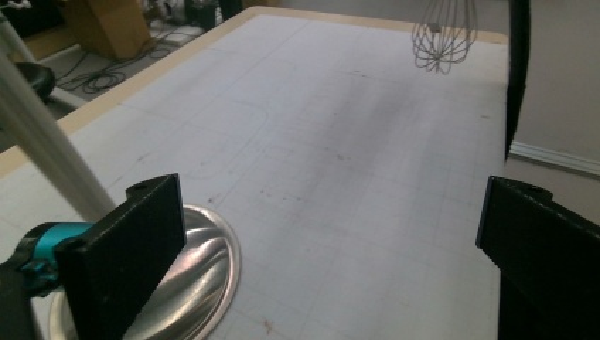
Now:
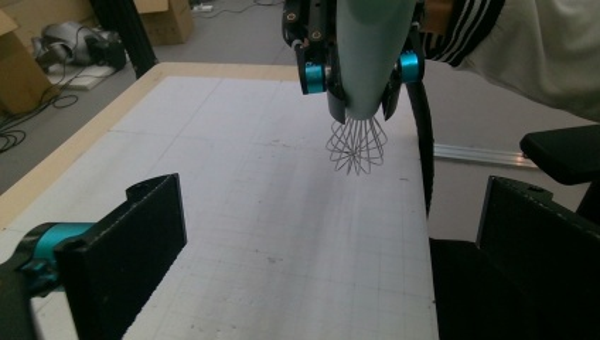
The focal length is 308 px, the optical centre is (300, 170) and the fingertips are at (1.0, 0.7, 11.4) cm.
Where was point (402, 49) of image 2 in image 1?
out of view
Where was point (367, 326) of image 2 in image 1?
[427, 221]
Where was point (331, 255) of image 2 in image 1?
[399, 163]
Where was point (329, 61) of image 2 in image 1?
out of view
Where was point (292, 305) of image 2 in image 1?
[355, 192]
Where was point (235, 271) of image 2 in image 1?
[305, 159]
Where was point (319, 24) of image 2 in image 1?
out of view
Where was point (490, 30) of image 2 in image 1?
out of view
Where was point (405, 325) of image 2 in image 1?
[466, 228]
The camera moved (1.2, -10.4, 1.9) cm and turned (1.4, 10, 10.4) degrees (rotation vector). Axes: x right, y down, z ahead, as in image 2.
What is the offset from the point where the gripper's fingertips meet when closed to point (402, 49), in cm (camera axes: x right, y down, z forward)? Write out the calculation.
Match in image 1: out of view, so can't triangulate
Depth by eye ≈ 11.1 cm
Right of the camera = (x - centre x) · depth / focal length = (402 - 300) · 11.1 / 308 = 3.7 cm
Down from the camera = (y - centre y) · depth / focal length = (49 - 170) · 11.1 / 308 = -4.4 cm
From the fingertips = (right, down, depth) - fingertips = (3.7, -4.4, 11.1) - (1.0, 0.7, 11.4) = (2.7, -5.1, -0.3) cm
If I closed now, would that point be between the fingertips? no
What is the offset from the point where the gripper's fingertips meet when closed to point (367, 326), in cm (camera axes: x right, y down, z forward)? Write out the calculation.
Match in image 1: (427, 221)
Lens distortion: small
With the camera's turn undone = (427, 221) rotated by (-1.4, -10, -10.4) degrees = (376, 208)
Parallax in y = 208 - 326 = -118 px
Pixels from centre = 208 - 170 = 38 px
Depth = (focal length · move down - pixels from centre · move ahead) / parallax = (308 · (-10.4) - 38 · 1.9) / (-118) = (-3203.2 - 72.2) / (-118) = -3275.4 / (-118) = 27.8 cm
Right of the camera ≈ 6.1 cm
Down from the camera ≈ 14.3 cm
From the fingertips = (right, down, depth) - fingertips = (6.1, 14.3, 27.8) - (1.0, 0.7, 11.4) = (5.1, 13.6, 16.4) cm
If I closed now, would that point be between the fingertips? no
